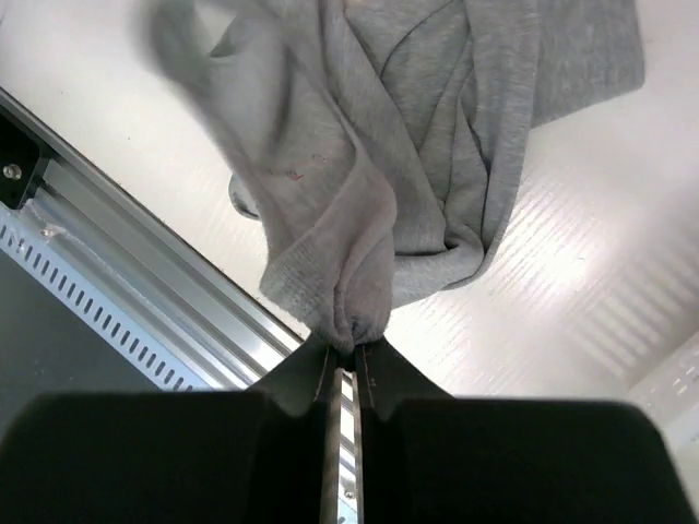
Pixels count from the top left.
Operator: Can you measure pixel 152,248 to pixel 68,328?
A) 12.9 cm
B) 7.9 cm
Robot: A
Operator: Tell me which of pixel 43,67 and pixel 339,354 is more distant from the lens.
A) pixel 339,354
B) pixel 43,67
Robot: B
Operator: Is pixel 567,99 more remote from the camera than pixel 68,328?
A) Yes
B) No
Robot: B
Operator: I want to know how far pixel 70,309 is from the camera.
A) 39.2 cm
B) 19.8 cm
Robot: A
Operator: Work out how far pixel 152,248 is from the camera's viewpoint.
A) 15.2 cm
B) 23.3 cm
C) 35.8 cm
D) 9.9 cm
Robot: C
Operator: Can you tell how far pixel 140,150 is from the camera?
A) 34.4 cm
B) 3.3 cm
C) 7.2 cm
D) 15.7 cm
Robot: A
